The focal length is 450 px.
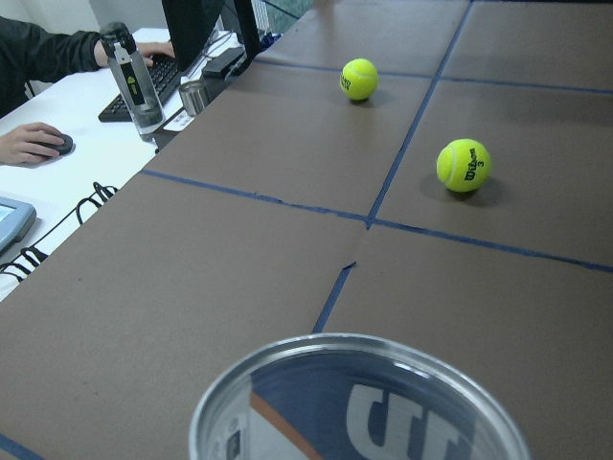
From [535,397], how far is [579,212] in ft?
0.876

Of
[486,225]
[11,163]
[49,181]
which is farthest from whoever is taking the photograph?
[11,163]

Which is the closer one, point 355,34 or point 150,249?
point 150,249

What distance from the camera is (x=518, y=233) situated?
54.0 cm

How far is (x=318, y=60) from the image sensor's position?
3.154 feet

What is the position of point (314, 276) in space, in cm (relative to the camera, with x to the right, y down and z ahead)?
(0.9, 5.2, 53.1)

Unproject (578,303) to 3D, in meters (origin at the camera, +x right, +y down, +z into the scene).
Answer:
(0.282, 0.073, 0.461)

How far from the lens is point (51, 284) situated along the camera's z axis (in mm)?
575

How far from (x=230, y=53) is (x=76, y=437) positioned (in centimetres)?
108.7

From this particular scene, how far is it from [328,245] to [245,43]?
784 mm

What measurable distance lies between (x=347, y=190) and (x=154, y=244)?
0.277m

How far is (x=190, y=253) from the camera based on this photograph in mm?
585

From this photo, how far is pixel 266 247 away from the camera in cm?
57.6

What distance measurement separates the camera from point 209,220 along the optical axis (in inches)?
24.67

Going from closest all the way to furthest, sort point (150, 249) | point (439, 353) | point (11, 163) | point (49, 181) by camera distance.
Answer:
point (439, 353)
point (150, 249)
point (49, 181)
point (11, 163)

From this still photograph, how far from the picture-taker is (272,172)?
69.4cm

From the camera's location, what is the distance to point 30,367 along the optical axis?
1.598ft

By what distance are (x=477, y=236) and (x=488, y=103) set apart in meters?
0.326

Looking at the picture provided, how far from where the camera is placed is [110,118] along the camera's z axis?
3.607 feet

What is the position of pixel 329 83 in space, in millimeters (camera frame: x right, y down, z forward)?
(44, -294, 880)

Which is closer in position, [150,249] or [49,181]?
[150,249]

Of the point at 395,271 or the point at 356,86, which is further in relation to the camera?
the point at 356,86

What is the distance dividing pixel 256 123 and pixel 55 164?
1.664 feet
